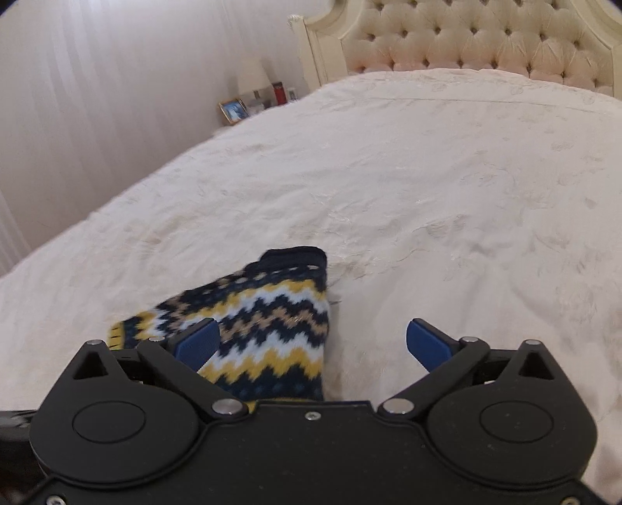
**Judging by depth only, is pixel (438, 134) nearer to the viewer than the tufted cream headboard near (467, 43)? (Y/N)**
Y

**Please tell me the depth of pixel (325, 65) as seen from the camera. (Unit: centimeters) Leave out the unit.**
120.8

**Estimate the camera's range to the lamp near (253, 78). (Unit: centimeters) Leave out the unit.**
138.9

**How far is pixel (124, 166) from me, looking through this camera (centimeters)? Leave out the unit.**
116.3

**Pixel (202, 82) is it farther from camera than pixel (87, 114)? (Y/N)**
Y

**Distance of pixel (364, 63) from the lens (centimeters)? Leave out the unit.**
107.9

